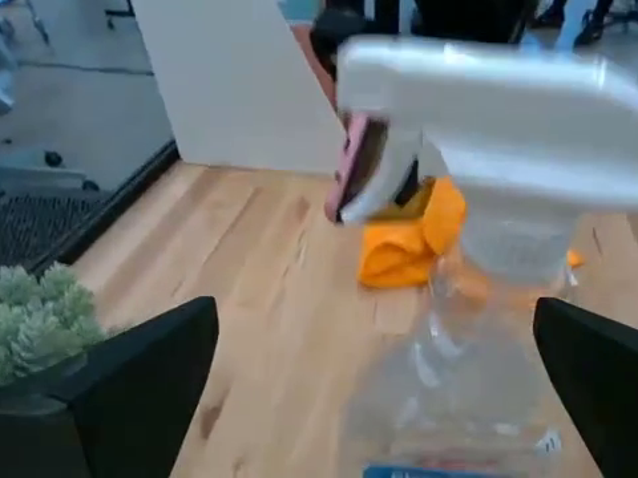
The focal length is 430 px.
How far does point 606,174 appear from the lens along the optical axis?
0.417 feet

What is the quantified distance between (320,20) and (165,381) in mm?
253

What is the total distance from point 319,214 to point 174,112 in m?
0.24

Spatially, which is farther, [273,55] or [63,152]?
[63,152]

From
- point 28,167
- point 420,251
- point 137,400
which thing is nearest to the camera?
point 137,400

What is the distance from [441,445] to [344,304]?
0.15m

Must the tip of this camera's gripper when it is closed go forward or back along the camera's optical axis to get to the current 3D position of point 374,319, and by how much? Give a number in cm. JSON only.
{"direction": "forward", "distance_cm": 27.2}

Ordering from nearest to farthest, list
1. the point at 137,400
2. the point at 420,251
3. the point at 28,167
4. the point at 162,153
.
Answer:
the point at 137,400, the point at 420,251, the point at 162,153, the point at 28,167

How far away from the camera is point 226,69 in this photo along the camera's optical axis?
0.50 metres

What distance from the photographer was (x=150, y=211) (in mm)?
530

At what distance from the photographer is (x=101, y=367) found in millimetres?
69

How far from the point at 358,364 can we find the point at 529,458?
137mm

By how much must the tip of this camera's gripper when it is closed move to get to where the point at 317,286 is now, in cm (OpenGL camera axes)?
(-1.7, -2.5, -30.7)

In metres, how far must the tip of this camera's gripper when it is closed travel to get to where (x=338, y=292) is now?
0.30

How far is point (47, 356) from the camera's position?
231 millimetres

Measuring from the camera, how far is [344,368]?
0.35 m

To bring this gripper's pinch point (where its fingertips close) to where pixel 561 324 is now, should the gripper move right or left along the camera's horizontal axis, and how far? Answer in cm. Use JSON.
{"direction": "right", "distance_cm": 3.8}

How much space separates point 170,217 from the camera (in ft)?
1.71

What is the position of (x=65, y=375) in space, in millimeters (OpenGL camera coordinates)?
(-38, -21, -66)

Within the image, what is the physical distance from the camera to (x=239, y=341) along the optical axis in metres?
0.37

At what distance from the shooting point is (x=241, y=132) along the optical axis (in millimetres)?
552

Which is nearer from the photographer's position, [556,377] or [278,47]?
[556,377]

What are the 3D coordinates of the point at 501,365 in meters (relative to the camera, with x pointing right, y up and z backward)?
(0.146, -0.101, -0.334)

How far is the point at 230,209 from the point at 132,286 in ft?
0.47

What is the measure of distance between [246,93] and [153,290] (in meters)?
0.25

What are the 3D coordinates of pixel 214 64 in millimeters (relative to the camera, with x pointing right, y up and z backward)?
(-120, 202, -505)
